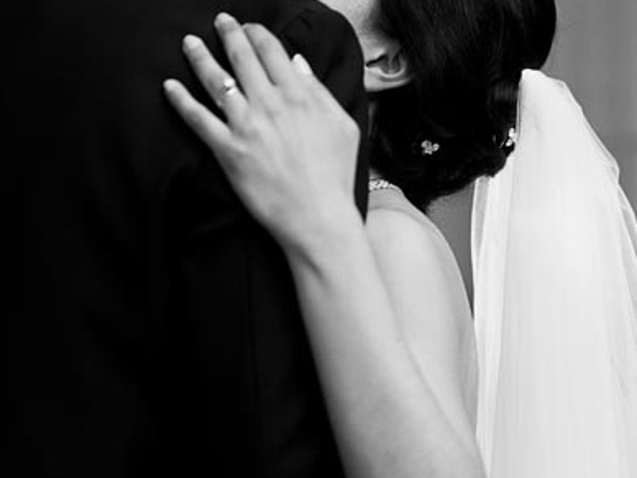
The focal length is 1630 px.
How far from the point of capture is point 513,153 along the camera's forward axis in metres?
2.08

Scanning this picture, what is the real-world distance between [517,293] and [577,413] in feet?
0.55

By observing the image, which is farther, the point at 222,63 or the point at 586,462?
the point at 586,462

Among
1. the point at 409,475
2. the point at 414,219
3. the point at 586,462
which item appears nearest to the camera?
the point at 409,475

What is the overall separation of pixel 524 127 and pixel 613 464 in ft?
1.43

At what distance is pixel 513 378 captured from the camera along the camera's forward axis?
2.06 meters

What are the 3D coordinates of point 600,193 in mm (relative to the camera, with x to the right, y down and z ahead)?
(359, -58, 2068)

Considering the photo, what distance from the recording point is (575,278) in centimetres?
206

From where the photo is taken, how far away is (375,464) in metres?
1.17

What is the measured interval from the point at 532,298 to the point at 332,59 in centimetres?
86

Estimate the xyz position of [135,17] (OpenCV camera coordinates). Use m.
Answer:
(-0.14, -0.16, 1.21)

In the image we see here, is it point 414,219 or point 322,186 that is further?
point 414,219

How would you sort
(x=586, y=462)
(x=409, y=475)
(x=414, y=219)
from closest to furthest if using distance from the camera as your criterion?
(x=409, y=475)
(x=414, y=219)
(x=586, y=462)

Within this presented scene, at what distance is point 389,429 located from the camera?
1178mm

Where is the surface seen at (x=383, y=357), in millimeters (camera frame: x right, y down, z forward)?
(47, 86, 1187)

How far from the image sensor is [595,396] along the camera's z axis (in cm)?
203

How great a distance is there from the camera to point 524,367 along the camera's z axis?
2.06 m

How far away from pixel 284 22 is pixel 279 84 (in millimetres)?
58

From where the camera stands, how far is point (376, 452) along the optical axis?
1.17 meters

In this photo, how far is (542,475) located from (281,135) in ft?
3.23

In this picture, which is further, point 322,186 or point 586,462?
point 586,462

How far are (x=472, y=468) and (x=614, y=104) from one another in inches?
308

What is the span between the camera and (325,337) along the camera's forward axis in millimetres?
1176
